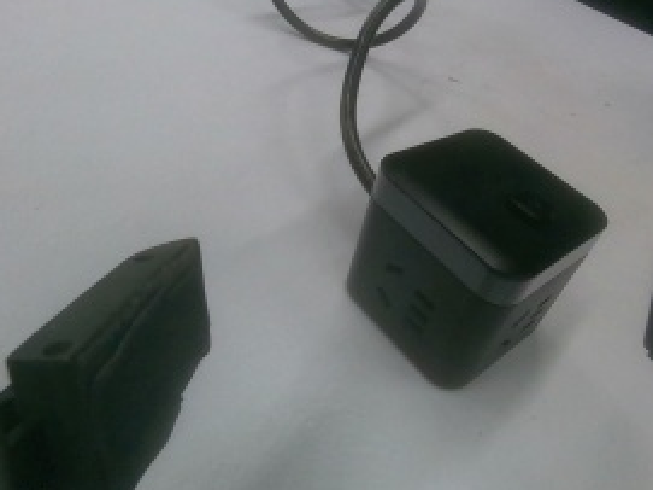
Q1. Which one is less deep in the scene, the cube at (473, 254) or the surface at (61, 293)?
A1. the cube at (473, 254)

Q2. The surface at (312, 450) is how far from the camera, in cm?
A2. 15.4 centimetres

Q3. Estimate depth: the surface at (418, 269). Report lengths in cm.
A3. 15.8 centimetres

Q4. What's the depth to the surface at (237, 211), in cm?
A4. 22.0 centimetres

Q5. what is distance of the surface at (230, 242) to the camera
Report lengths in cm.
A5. 20.7 centimetres

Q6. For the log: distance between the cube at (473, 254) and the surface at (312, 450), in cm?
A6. 7.3 centimetres

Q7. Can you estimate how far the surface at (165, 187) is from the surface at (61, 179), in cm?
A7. 3.8 centimetres

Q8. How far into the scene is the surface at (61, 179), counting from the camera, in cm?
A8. 21.5 centimetres

